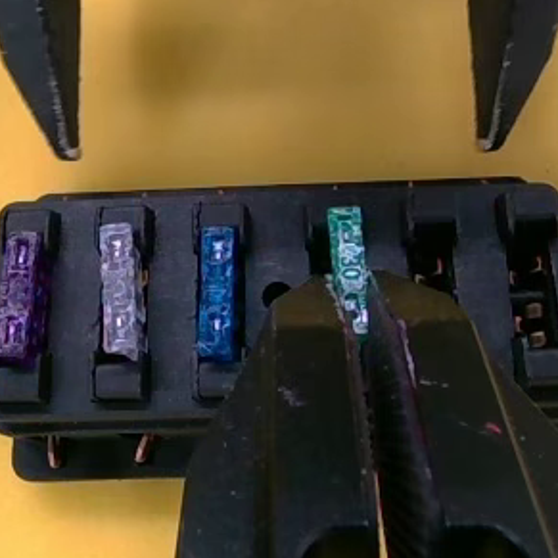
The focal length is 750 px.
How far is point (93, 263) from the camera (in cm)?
11.8
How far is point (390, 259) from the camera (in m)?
0.119
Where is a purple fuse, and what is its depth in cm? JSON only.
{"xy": [22, 305], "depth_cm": 11.1}
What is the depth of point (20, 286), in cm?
11.2
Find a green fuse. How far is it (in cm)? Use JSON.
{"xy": [349, 271], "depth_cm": 10.9}
